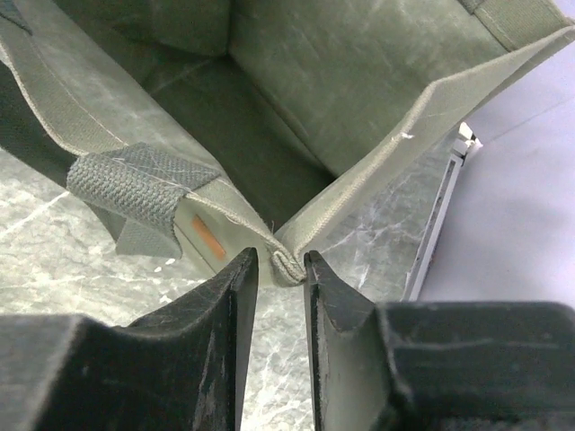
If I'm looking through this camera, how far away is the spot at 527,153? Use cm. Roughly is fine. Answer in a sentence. From the lens, the spot at 527,153 is about 44cm away.
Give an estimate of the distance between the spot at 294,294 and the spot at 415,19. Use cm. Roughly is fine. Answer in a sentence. The actual distance between the spot at 294,294 and the spot at 415,19 is close to 30cm.
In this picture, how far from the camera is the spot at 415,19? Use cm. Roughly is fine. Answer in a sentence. From the look of it, the spot at 415,19 is 23cm from the camera.
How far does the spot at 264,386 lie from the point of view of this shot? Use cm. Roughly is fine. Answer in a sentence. From the look of it, the spot at 264,386 is 38cm from the camera.
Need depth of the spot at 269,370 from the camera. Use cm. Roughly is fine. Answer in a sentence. In this image, the depth of the spot at 269,370 is roughly 39cm.
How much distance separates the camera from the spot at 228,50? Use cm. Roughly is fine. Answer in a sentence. The depth of the spot at 228,50 is 42cm.
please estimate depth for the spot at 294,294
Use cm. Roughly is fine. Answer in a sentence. The camera depth at the spot at 294,294 is 41cm.
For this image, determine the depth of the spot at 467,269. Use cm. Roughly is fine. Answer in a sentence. The camera sees the spot at 467,269 at a depth of 43cm.
